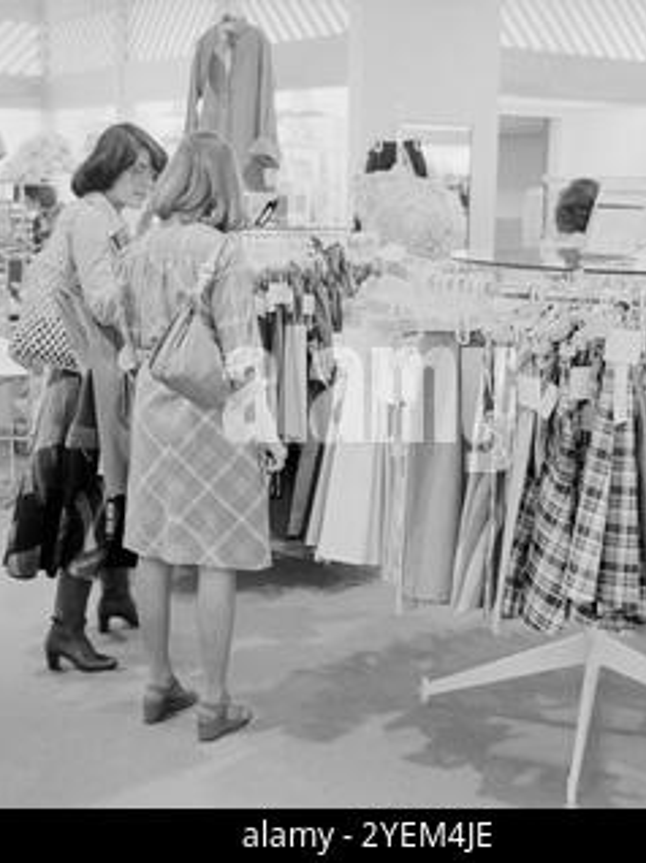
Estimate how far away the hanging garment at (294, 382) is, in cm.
367.9
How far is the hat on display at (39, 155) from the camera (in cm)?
534.0
